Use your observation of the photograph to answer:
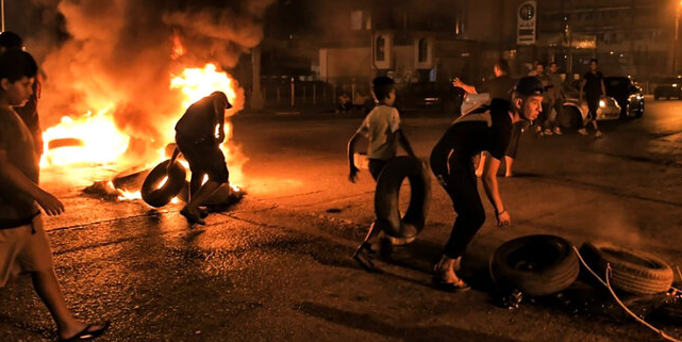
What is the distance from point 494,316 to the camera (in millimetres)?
4269

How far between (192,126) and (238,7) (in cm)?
338

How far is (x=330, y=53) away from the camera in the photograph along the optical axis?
1486 inches

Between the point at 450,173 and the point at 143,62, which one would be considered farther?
the point at 143,62

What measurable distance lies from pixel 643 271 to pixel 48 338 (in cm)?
384

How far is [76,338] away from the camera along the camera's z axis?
379cm

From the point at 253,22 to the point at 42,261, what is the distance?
21.5ft

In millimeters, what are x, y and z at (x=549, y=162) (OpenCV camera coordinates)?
(3574, -147, 11208)

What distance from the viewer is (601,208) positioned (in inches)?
299

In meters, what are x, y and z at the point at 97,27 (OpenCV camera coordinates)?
(-3.56, -2.10, 9.52)

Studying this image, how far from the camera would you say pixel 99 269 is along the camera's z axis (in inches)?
205

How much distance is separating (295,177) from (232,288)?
492 cm

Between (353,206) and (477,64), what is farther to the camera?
(477,64)

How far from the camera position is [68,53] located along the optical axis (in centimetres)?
1004

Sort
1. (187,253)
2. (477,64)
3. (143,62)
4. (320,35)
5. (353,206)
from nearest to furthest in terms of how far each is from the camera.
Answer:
(187,253) → (353,206) → (143,62) → (320,35) → (477,64)

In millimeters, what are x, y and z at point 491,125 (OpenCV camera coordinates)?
(1041, -318, 4532)

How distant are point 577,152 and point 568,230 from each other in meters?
6.40

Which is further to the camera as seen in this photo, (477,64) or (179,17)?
(477,64)

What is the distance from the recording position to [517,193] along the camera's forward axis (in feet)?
27.9

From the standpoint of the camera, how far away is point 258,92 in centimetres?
2814

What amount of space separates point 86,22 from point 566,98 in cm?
1419

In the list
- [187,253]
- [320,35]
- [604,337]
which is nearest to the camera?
[604,337]

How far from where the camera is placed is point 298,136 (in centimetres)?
1583
